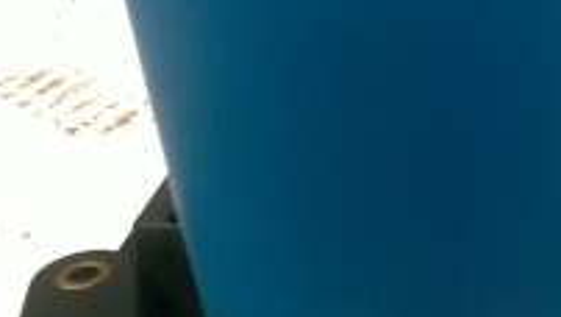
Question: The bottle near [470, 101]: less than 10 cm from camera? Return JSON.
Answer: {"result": true}

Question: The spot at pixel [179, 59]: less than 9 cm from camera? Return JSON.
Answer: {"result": true}

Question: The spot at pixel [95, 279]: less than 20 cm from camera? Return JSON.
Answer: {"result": true}

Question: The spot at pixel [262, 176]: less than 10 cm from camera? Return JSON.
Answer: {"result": true}

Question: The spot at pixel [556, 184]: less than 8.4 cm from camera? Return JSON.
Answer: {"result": true}

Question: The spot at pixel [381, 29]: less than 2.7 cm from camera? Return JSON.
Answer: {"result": false}

